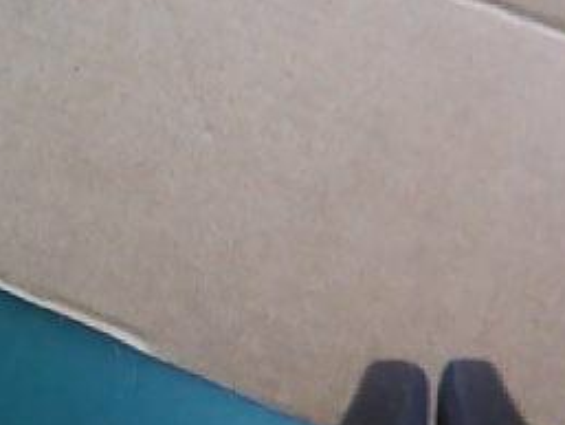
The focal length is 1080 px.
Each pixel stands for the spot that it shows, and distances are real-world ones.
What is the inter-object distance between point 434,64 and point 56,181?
8.7 centimetres

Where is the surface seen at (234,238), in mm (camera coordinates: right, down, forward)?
(-10, 6, 238)

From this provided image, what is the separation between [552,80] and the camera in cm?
23.0

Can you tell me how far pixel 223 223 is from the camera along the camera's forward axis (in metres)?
0.239

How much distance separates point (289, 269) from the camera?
0.235 meters

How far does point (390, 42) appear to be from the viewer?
0.781 ft

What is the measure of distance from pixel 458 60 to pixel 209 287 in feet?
0.239

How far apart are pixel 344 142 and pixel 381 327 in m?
0.041

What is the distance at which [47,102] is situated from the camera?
250mm

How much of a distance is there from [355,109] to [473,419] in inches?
5.58

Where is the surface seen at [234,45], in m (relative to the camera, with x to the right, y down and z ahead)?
(-0.011, -0.037, 0.244)

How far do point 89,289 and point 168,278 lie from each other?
1.7 centimetres

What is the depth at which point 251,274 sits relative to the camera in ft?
0.776

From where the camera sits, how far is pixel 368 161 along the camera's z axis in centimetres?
23.5

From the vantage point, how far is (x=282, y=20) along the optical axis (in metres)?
0.243

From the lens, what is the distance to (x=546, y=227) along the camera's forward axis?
227 mm

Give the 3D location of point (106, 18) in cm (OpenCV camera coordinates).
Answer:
(-3.9, -4.4, 25.0)
